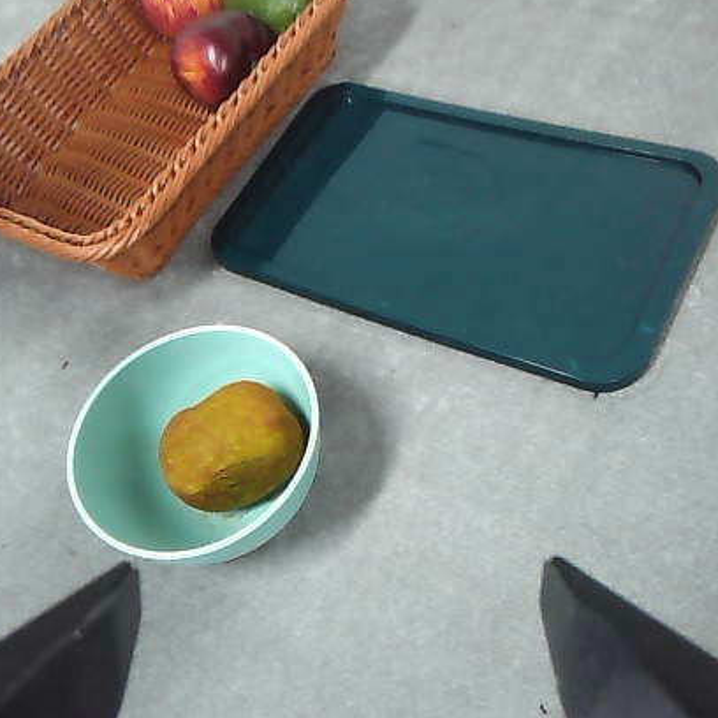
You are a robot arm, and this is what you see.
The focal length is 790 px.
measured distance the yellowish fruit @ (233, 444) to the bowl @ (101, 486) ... 3 inches
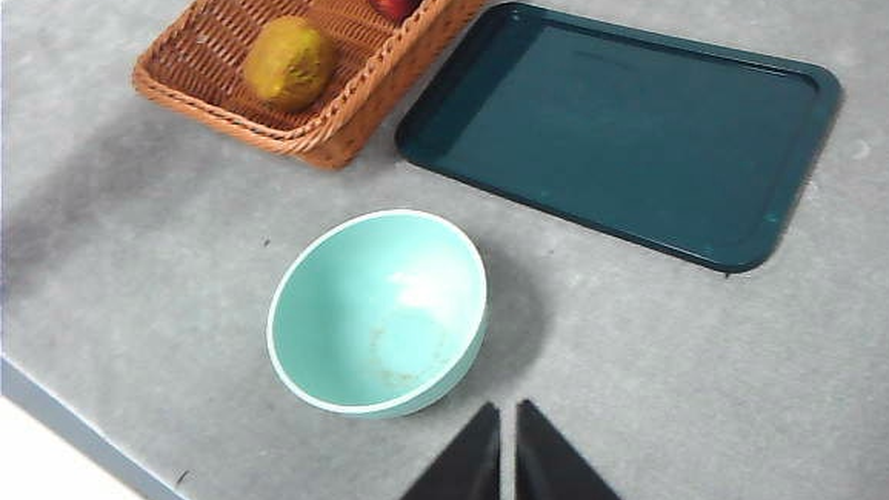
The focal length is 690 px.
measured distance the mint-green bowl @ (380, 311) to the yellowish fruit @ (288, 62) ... 8 inches
